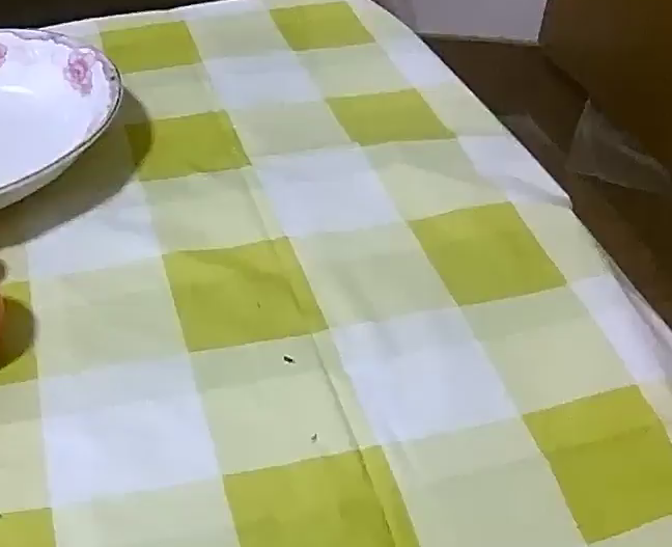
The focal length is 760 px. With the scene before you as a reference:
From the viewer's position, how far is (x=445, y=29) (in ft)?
3.29

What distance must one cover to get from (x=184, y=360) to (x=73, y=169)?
0.14 metres

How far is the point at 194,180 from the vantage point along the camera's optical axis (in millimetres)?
360

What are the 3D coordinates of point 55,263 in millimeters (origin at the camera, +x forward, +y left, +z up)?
(310, 116, 6)

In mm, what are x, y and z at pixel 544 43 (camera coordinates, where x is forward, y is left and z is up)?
(1025, -300, 323)

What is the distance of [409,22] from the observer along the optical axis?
3.223ft

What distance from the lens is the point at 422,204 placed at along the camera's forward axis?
0.36 meters

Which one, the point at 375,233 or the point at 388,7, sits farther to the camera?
the point at 388,7

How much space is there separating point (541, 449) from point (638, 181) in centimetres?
68.5

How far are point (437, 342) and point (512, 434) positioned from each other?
4.9 cm

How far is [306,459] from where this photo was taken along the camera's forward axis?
0.25 meters

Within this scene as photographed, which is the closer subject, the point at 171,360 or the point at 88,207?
the point at 171,360

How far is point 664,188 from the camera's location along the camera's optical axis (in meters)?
0.81

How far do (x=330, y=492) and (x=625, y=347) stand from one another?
0.14m

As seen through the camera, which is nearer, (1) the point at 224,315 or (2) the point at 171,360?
(2) the point at 171,360

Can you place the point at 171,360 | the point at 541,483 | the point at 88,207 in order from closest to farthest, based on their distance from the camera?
the point at 541,483
the point at 171,360
the point at 88,207

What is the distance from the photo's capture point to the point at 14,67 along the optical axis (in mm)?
401

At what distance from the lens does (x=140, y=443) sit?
246mm

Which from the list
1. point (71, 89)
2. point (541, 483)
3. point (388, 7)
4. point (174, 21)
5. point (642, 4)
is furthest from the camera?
point (388, 7)

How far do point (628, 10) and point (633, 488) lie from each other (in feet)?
2.42

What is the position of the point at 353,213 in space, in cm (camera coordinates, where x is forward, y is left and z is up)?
(35.2, -0.8, 2.7)

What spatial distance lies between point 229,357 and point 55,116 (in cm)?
18.2

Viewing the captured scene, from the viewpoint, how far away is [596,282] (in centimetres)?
33.0
